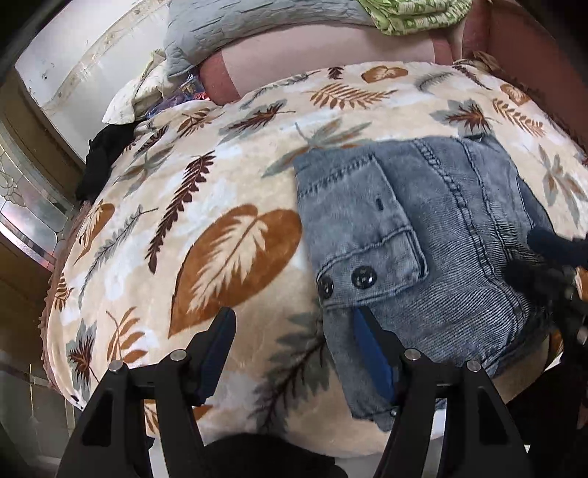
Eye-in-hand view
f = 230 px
Quick sanity check: the point at (342, 238) more than 0.064 metres out from the camera? Reply YES or NO.
YES
Calculate the distance from the point at (439, 131) to the point at (241, 350). [m] Number only.
0.355
Which is nearest the camera out of the point at (182, 321) and the point at (389, 158)?
point at (389, 158)
Pick the nearer of the point at (241, 350) and the point at (285, 239).
point at (241, 350)
How far apart are the point at (425, 168) and the point at (182, 321) in real space, point to point, in m? Number only.
0.238
need distance the point at (389, 158) to the point at (342, 238)
[m] Number only.
0.077
Which one's further back, the point at (439, 131) or the point at (425, 168)?
point at (439, 131)
